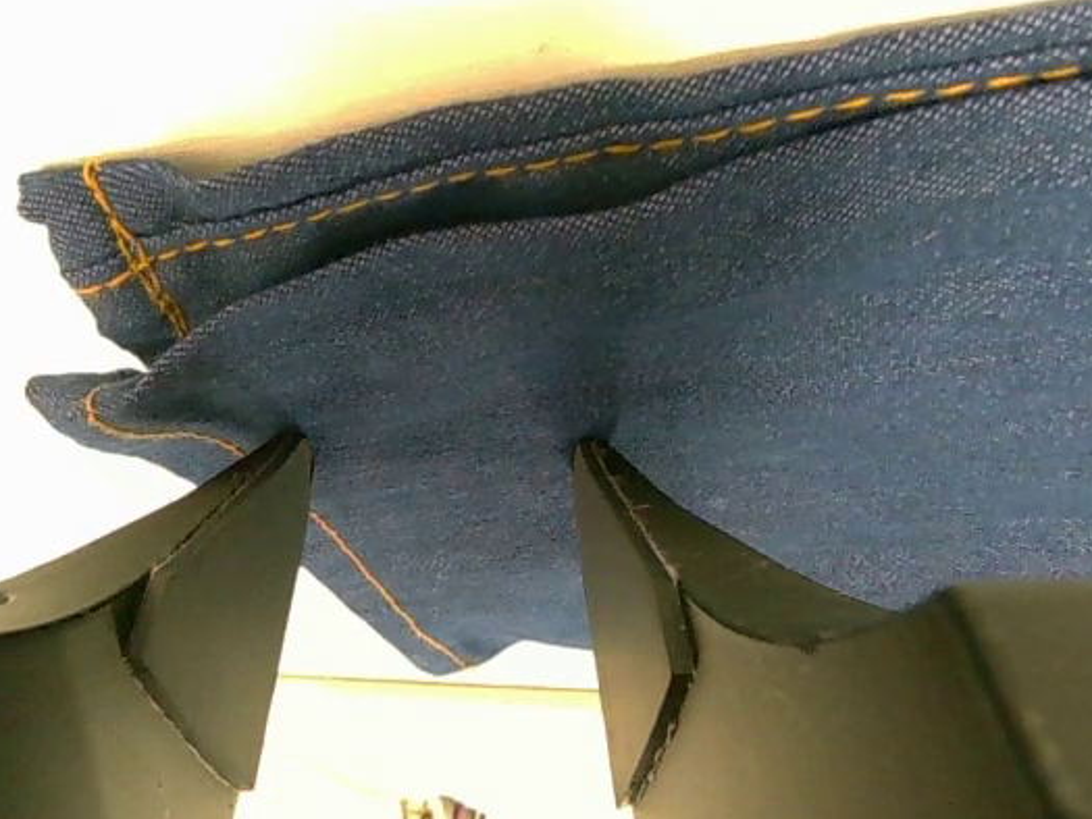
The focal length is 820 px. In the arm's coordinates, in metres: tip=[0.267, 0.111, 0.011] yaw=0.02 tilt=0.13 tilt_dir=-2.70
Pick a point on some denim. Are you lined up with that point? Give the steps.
Denim: pixel (754, 335)
Spot straight below the gripper: (437, 455)
Error right in the image ≈ 0.046 m
Error up in the image ≈ 0.040 m
Image right, in the arm's axes = (cos(yaw), sin(yaw)) = (cos(0.02), sin(0.02)) = (1.000, 0.020)
Image up, in the arm's axes = (-sin(yaw), cos(yaw)) = (-0.020, 1.000)
Move = error right · image right + error up · image up = 0.046 · (1.000, 0.020) + 0.040 · (-0.020, 1.000) = (0.045, 0.041) m
Target = tip + move = (0.267, 0.111) + (0.045, 0.041) = (0.312, 0.152) m
Distance to move = √(0.045² + 0.041²) = 0.061 m
Lined up (within 0.02 m)? 0.061 ≥ 0.02, so no
